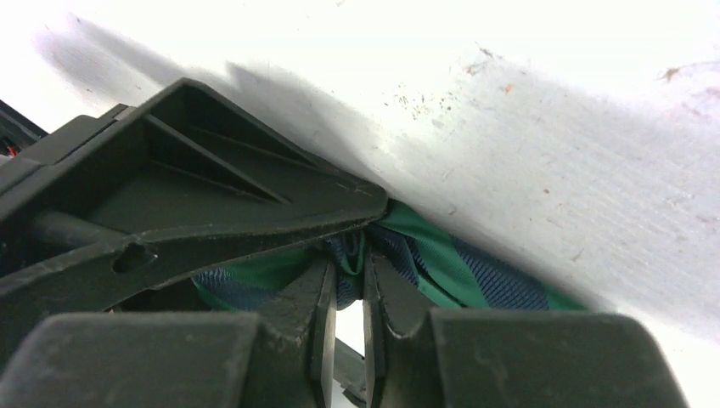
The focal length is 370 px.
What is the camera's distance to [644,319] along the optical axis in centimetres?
11.2

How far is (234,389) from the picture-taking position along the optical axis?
0.03 metres

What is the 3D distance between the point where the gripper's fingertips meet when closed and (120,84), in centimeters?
15.0

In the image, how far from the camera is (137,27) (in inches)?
5.71

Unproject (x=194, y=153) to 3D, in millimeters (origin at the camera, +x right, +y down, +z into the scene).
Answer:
(-49, -15, 112)

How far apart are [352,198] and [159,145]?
6.2 centimetres

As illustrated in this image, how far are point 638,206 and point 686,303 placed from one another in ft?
0.12

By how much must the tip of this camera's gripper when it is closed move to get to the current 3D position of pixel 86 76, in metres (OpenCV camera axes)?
(-0.150, -0.090, 0.056)

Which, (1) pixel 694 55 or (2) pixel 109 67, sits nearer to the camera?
(1) pixel 694 55

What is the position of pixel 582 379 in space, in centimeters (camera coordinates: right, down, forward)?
(1.9, 1.5, 3.0)

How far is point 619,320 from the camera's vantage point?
3.4 centimetres

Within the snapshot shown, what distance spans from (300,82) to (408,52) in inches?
1.62

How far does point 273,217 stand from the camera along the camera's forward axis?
11.1 centimetres

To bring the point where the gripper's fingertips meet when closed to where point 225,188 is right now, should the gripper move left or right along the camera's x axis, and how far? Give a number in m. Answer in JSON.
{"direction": "left", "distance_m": 0.038}

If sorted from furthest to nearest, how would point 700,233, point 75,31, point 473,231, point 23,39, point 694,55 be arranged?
point 23,39, point 75,31, point 473,231, point 700,233, point 694,55

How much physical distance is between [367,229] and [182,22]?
99mm

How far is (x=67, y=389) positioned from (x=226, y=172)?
8.9 cm

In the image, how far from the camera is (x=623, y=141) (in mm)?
79

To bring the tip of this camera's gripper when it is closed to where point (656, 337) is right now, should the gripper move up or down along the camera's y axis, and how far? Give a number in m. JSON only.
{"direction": "down", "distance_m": 0.024}

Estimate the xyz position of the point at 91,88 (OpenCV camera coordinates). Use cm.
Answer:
(-15.7, -6.8, 21.4)

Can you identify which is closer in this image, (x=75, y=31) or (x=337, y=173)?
(x=337, y=173)

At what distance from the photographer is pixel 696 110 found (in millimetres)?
68

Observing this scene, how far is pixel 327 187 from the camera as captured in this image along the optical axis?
126 millimetres

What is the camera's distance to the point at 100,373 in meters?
0.03

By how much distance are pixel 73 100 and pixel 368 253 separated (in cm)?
24.6

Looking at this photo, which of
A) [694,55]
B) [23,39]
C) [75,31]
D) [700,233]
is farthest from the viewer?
[23,39]

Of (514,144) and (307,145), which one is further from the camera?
(307,145)
